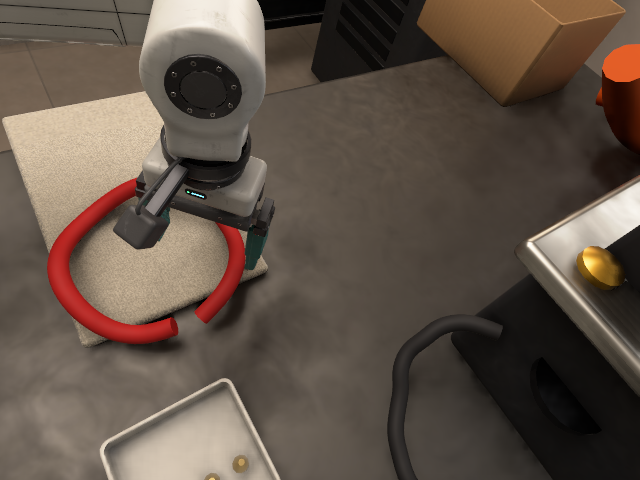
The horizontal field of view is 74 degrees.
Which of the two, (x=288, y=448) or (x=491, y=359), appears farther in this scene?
(x=491, y=359)

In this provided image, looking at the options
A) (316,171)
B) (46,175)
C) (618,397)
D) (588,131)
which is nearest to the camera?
(618,397)

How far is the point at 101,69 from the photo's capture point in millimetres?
1731

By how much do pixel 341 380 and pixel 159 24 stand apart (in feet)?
1.300

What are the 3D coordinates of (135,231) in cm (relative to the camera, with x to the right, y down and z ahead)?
(-12.6, -0.6, 28.9)

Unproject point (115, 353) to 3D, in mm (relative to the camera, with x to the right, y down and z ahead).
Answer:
(-219, 121, 451)

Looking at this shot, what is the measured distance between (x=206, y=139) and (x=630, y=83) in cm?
67.1

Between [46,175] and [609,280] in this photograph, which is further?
[46,175]

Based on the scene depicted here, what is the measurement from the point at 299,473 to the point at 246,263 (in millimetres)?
220

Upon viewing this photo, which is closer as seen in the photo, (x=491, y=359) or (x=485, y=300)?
(x=491, y=359)

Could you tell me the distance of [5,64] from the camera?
1634 mm

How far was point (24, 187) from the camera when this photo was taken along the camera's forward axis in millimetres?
534

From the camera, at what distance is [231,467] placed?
1.360 feet

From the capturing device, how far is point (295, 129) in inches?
27.45

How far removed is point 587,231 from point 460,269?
26.4 cm

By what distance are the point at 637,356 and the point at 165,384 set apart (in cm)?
42.0

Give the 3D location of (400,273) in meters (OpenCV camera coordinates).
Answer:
(0.112, 0.047, 0.586)

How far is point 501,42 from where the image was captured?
0.814 m

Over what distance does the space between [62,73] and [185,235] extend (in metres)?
1.569

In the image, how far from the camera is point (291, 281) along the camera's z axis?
54.3 cm

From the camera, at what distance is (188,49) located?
236 mm

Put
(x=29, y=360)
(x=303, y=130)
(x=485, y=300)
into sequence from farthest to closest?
(x=303, y=130) > (x=485, y=300) > (x=29, y=360)

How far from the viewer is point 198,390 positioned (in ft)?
1.472
